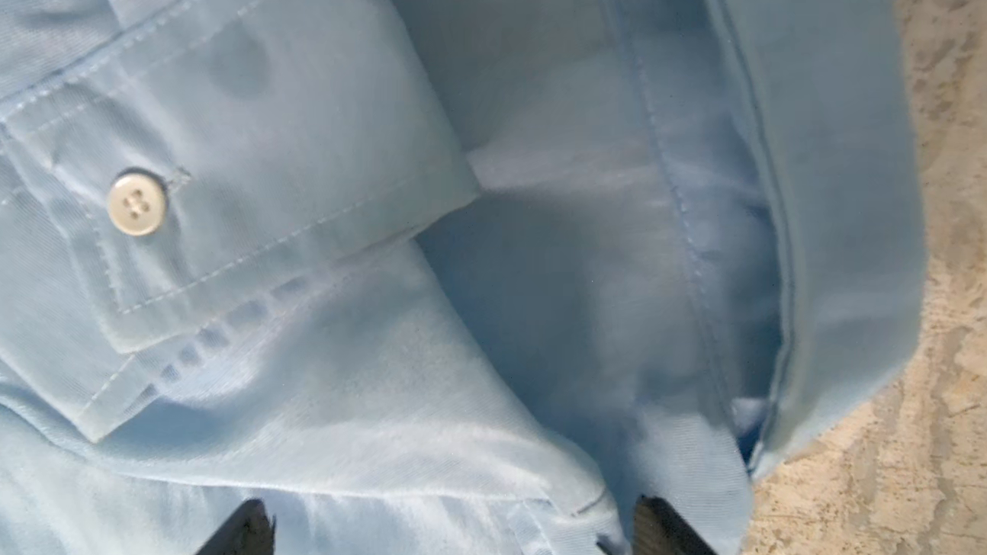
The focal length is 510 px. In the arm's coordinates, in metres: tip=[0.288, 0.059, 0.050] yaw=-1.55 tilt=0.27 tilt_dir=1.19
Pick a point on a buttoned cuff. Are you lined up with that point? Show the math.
Buttoned cuff: pixel (252, 163)
Going straight down, the gripper lands at: (460, 461)
Error right in the picture ≈ -0.040 m
Error up in the picture ≈ 0.059 m
Picture right, in the arm's axes = (cos(yaw), sin(yaw)) = (cos(-1.55), sin(-1.55)) = (0.021, -1.000)
Picture up, in the arm's axes = (-sin(yaw), cos(yaw)) = (1.000, 0.021)
Move = error right · picture right + error up · picture up = -0.040 · (0.021, -1.000) + 0.059 · (1.000, 0.021) = (0.058, 0.041) m
New position = tip + move = (0.288, 0.059) + (0.058, 0.041) = (0.346, 0.100) m
Length of the move = √(0.058² + 0.041²) = 0.071 m
Lined up (within 0.02 m)? 0.071 ≥ 0.02, so no
